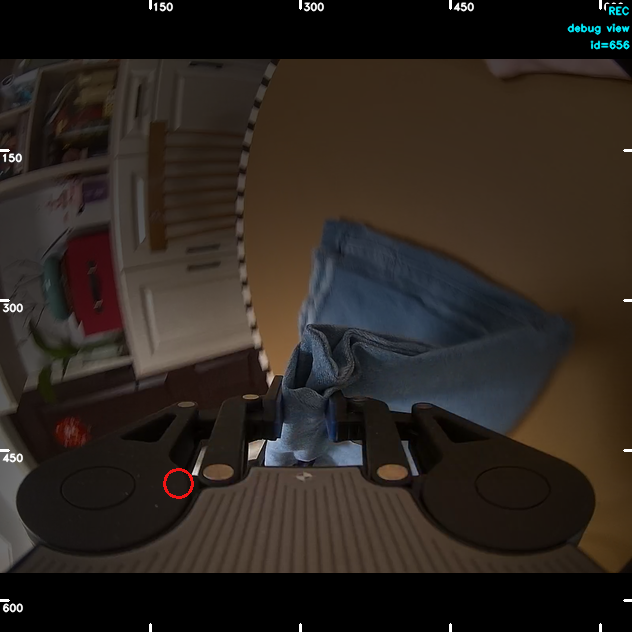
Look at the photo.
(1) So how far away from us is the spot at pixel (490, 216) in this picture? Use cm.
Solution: Roughly 19 cm from the viewpoint.
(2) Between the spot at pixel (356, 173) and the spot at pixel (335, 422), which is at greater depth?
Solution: The spot at pixel (356, 173), I'd say.
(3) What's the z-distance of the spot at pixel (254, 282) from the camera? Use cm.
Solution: The depth is 54 cm.
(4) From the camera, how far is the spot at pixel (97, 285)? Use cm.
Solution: The spot at pixel (97, 285) sits about 90 cm away.
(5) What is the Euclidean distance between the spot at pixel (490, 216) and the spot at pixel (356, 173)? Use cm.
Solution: Just about 16 cm.
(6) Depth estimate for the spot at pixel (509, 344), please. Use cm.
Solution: Its depth is about 16 cm.
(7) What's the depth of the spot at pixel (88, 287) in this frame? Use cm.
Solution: I'd say 87 cm.
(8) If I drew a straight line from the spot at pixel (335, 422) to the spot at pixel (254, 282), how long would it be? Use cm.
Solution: ~47 cm
